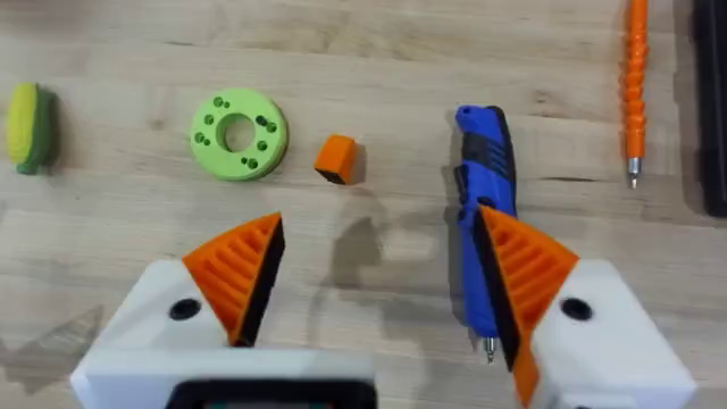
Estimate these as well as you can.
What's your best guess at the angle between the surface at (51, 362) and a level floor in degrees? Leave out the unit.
0
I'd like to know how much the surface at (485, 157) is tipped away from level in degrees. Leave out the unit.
10
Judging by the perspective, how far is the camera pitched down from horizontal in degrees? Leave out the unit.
85
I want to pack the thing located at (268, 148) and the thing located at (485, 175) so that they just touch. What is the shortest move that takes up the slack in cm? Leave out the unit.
15.6
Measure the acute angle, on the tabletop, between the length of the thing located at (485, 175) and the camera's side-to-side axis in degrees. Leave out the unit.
90
